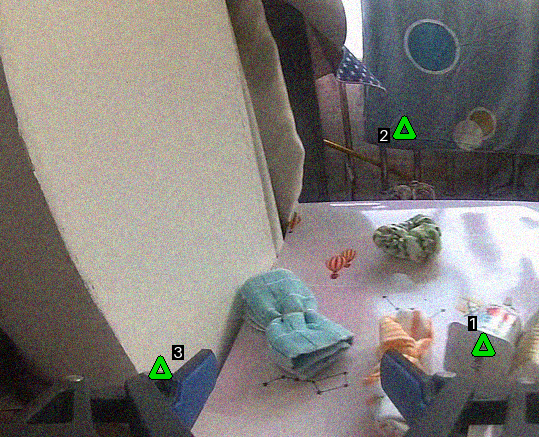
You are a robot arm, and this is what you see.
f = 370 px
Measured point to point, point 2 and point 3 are 135cm apart.
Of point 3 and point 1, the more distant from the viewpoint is point 3.
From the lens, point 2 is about 137cm away.
